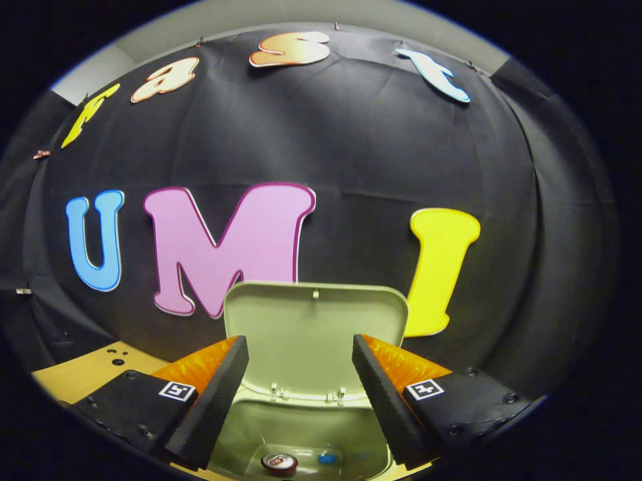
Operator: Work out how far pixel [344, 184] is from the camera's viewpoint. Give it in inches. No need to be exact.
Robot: around 15 in
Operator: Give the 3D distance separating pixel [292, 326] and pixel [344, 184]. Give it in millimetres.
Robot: around 281 mm
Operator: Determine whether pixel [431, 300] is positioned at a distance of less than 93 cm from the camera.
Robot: yep
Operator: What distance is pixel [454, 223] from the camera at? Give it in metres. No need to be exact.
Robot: around 0.37 m
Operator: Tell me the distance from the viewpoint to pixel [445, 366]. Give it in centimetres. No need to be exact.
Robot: around 43 cm
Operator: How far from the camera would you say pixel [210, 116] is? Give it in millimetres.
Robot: around 356 mm
